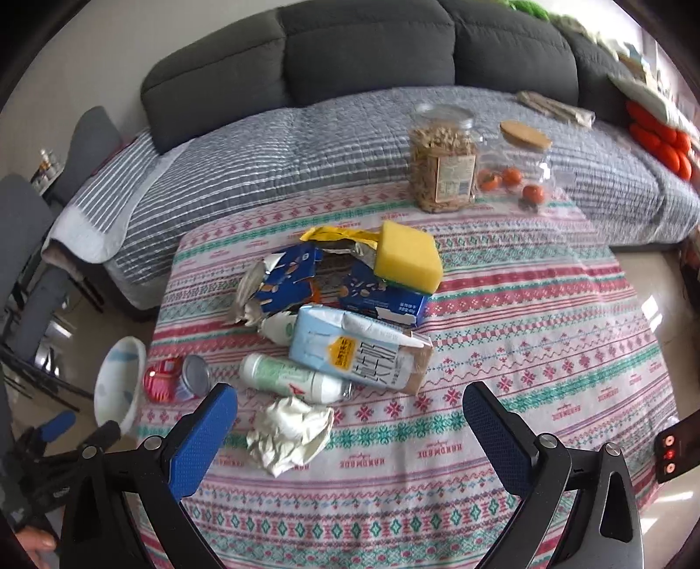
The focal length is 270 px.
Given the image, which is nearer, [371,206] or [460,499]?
[460,499]

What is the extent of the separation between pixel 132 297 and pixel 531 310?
92.6 centimetres

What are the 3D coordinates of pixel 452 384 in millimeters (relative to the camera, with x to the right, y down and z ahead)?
(96, 73, 240)

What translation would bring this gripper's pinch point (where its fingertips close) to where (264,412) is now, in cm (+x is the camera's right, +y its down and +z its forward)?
(-6.7, 4.2, 5.6)

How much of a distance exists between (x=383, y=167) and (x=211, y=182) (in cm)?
33.8

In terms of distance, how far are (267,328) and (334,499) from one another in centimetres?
18.8

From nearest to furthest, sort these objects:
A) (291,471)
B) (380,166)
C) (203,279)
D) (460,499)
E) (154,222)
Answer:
(460,499) → (291,471) → (203,279) → (380,166) → (154,222)

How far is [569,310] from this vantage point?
0.254 meters

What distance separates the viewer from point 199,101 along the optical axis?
0.600 meters

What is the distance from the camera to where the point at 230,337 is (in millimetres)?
315

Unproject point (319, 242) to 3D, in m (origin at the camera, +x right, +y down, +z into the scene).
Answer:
(-0.041, -0.082, 0.331)

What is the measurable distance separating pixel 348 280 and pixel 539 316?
22.9cm

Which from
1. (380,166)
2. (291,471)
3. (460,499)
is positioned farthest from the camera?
(380,166)

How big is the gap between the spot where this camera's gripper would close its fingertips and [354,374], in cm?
9.9

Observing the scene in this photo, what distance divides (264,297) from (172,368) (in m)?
0.150

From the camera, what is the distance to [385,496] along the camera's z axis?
7.74 inches

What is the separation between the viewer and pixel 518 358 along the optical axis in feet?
0.787

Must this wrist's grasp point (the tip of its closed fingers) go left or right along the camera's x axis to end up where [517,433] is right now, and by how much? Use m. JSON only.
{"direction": "right", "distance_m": 0.053}

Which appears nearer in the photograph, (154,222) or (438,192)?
(438,192)

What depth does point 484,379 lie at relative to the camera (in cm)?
23.6

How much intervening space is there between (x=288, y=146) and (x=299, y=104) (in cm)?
36.0

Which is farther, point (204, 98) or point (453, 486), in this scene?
point (204, 98)

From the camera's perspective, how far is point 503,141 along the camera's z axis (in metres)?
0.294

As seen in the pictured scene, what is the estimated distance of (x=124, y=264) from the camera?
50.5 centimetres

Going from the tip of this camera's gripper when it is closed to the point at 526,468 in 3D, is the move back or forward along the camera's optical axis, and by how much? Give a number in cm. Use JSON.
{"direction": "back", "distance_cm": 7.2}

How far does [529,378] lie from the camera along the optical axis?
0.742ft

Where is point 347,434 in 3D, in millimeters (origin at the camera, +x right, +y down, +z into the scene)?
(-5, 119, 235)
